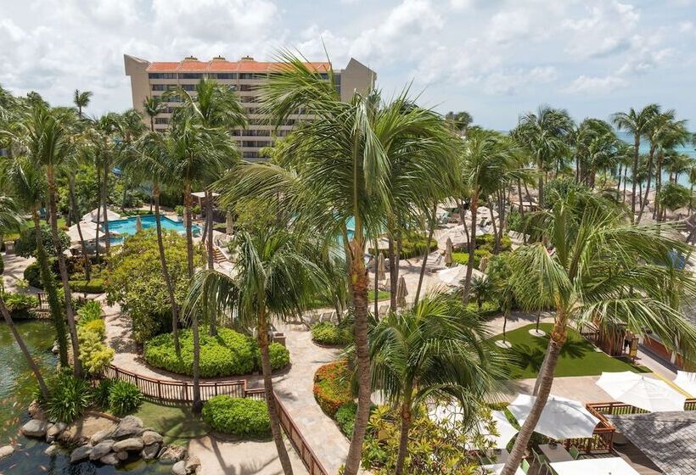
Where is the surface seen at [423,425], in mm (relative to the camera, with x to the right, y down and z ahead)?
(1603, 3968, 9898)

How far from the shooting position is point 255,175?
23.4 ft

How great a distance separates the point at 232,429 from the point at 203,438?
39.2 inches

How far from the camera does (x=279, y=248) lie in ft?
28.0

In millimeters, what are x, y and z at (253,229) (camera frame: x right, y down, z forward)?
(-1729, -147, 8570)

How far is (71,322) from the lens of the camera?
17797 millimetres

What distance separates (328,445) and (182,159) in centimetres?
1010

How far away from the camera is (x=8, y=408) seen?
17.2 m

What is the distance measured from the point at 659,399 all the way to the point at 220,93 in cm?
2037

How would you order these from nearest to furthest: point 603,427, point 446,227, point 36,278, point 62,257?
1. point 603,427
2. point 62,257
3. point 36,278
4. point 446,227

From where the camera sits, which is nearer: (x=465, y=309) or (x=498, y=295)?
(x=465, y=309)

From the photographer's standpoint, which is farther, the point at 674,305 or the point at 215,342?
the point at 215,342

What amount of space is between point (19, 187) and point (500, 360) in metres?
16.4

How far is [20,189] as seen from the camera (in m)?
16.1

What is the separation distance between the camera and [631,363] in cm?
2041

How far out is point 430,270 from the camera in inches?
1296

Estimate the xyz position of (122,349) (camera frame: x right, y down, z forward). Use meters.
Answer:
(-9.97, 4.94, 20.75)

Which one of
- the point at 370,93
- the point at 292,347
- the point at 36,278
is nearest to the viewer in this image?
the point at 370,93

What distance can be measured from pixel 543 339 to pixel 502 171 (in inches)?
380

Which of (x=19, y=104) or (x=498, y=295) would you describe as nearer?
(x=498, y=295)

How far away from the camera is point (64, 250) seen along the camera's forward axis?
32.2 meters

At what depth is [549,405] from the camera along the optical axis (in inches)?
543

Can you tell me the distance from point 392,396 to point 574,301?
11.0 feet
